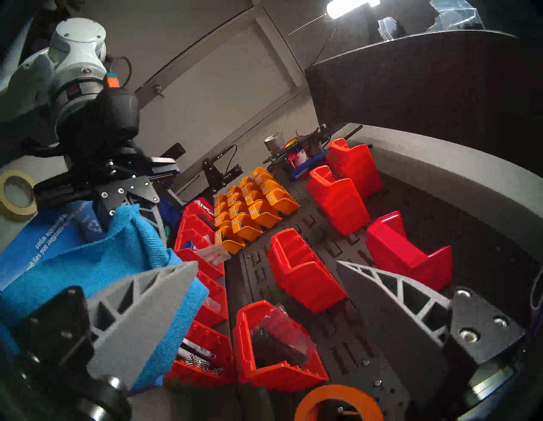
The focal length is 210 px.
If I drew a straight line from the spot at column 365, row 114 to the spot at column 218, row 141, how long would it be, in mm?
1969
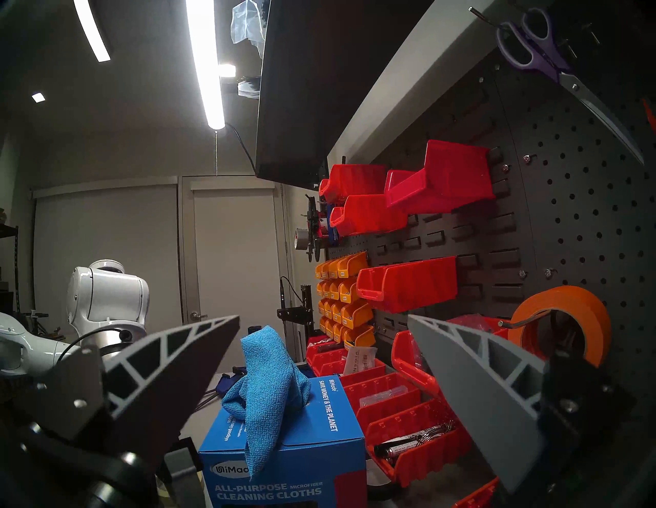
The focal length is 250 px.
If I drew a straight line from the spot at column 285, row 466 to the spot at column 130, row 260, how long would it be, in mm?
2802
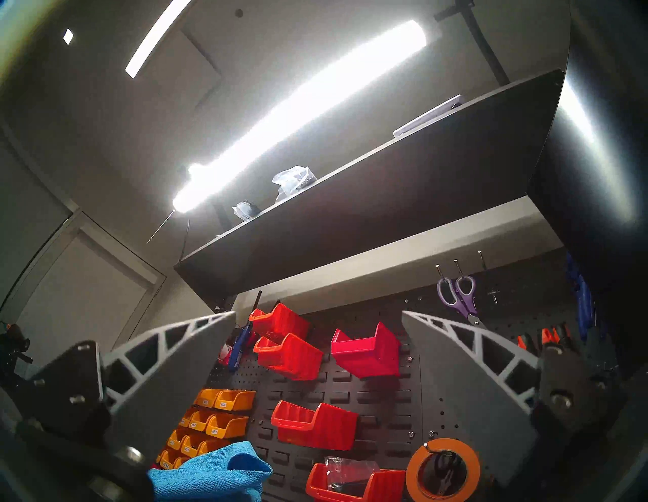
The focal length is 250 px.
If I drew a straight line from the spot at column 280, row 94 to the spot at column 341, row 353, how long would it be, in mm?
1756
